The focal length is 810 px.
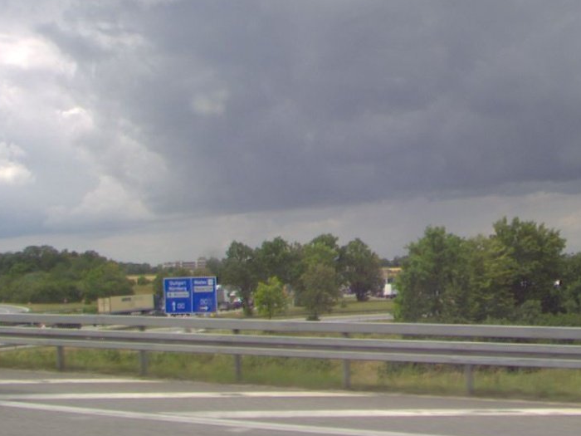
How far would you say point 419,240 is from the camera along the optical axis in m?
65.2

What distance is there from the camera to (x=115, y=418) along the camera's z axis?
9.47 meters

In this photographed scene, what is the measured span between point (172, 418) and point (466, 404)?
146 inches

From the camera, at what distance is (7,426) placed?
29.6ft

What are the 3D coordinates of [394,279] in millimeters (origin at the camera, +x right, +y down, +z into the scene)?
(8439, 4685, 64516)

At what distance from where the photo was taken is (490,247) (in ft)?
196

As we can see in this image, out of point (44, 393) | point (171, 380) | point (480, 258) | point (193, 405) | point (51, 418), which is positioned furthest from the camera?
point (480, 258)

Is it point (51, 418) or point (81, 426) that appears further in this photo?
point (51, 418)

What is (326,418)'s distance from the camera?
926cm

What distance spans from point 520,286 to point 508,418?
57.4 metres

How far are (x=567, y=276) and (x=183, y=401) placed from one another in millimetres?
56744

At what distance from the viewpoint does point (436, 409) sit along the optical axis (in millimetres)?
9788

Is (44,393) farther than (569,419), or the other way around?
(44,393)

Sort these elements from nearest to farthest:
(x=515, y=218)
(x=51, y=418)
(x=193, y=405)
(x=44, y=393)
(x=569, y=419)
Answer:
(x=569, y=419) < (x=51, y=418) < (x=193, y=405) < (x=44, y=393) < (x=515, y=218)

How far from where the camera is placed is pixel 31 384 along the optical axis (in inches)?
510

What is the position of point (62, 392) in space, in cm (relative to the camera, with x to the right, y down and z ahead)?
(-314, 236, 1187)

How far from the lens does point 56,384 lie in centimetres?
1273

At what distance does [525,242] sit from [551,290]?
414cm

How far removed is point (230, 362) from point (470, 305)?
47515mm

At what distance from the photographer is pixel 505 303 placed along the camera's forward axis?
58865mm

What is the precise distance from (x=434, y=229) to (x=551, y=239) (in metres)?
10.6

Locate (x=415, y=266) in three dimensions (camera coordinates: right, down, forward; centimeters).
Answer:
(967, 352, 6178)
